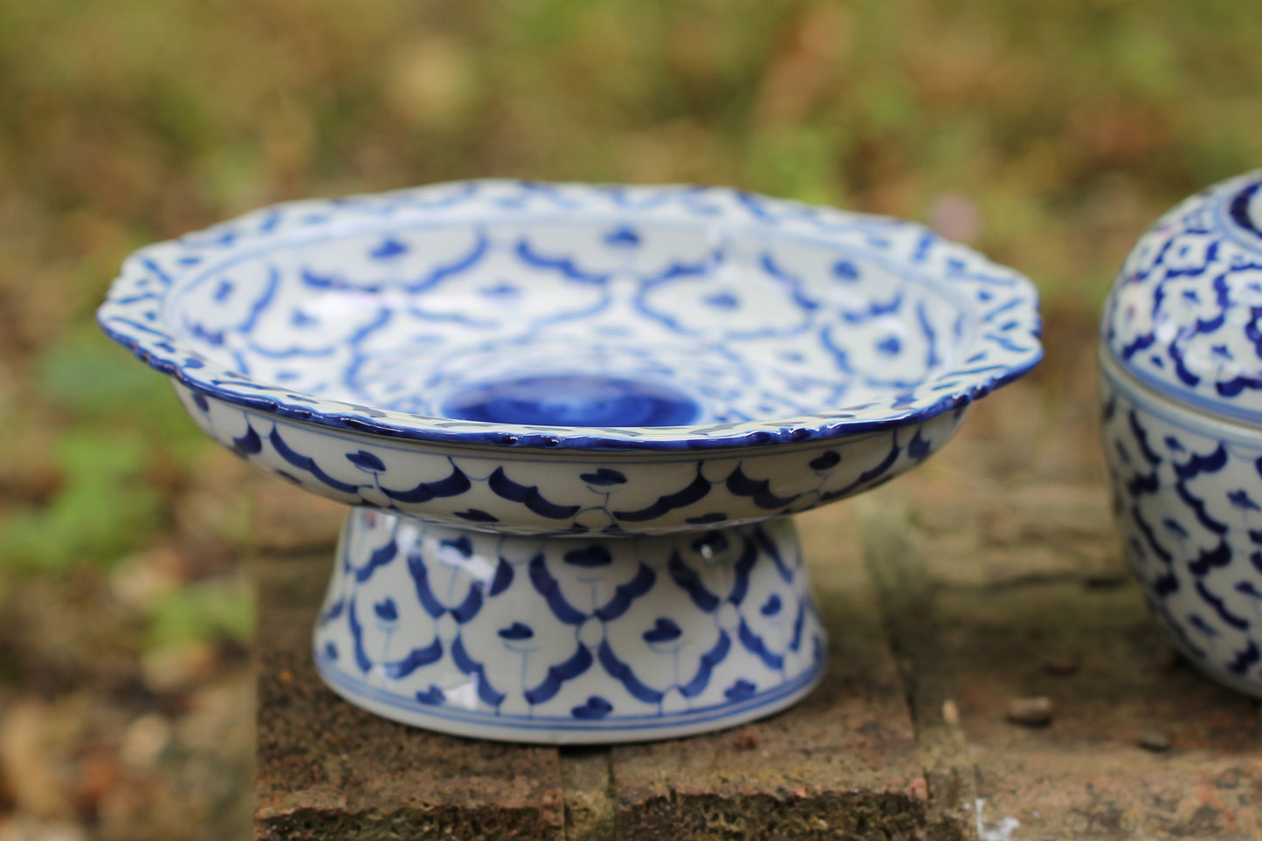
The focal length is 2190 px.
Quick question, how long is the pedestal foot base?
a: 4 cm
b: 6 cm
c: 2 cm
d: 10 cm
Answer: d
Where along the depth axis is the pedestal foot base, counting from the camera?
a: 283 cm
b: 153 cm
c: 45 cm
d: 82 cm
Answer: c
